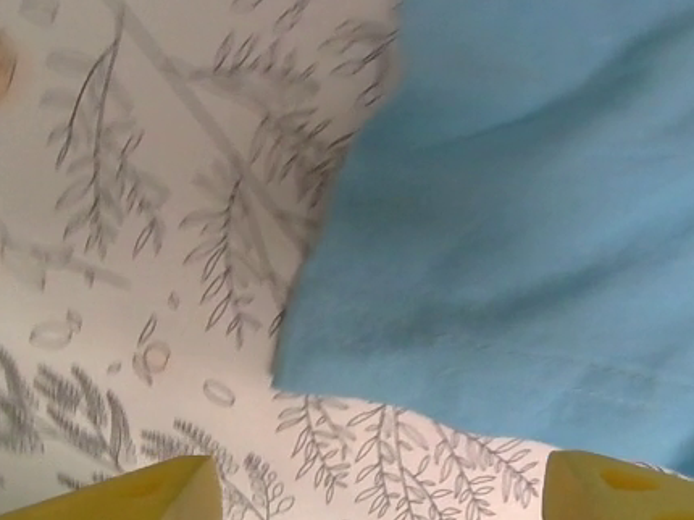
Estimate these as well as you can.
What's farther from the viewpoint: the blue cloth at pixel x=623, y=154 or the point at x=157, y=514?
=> blue cloth at pixel x=623, y=154
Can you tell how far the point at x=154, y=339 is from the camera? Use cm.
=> 14.6
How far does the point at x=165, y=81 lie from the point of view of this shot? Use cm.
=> 13.6
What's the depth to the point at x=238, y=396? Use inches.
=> 5.9
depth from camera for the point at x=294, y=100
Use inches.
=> 5.4
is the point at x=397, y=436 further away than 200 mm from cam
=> Nope
